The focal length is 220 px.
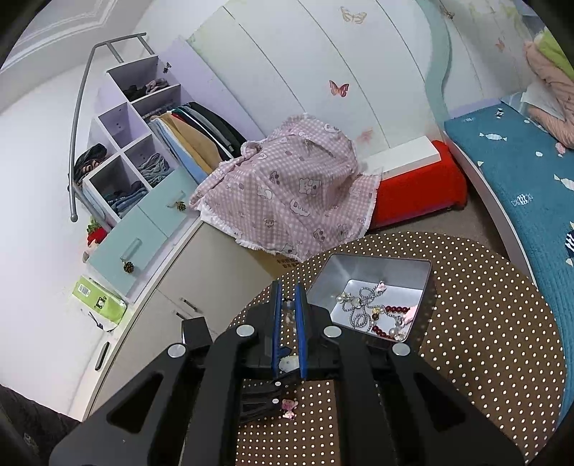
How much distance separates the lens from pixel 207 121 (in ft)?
4.041

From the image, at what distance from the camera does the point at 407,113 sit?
3.500 feet

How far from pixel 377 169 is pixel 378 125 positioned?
312 millimetres

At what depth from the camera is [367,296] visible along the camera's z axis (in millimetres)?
289

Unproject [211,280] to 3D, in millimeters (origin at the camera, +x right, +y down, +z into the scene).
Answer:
(-368, 231, 1025)

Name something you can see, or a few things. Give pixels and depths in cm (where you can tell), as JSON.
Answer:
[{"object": "white box", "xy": [410, 156], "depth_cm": 104.2}, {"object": "teal bed", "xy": [520, 179]}, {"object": "tin", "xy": [323, 283], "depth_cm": 29.1}]

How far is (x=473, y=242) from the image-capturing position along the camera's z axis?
226mm

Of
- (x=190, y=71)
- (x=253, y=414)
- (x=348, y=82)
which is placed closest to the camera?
(x=253, y=414)

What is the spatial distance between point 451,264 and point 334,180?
0.893m

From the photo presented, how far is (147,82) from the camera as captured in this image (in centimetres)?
118.6

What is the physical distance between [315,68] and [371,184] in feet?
2.575

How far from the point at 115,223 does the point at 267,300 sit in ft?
2.854

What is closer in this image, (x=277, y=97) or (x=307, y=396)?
(x=307, y=396)

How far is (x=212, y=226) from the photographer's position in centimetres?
110.4

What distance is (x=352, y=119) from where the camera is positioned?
1222 mm

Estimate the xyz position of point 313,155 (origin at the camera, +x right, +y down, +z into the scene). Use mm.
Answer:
(130, -386, 1041)

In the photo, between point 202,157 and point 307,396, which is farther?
point 202,157

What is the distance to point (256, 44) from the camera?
1009 mm
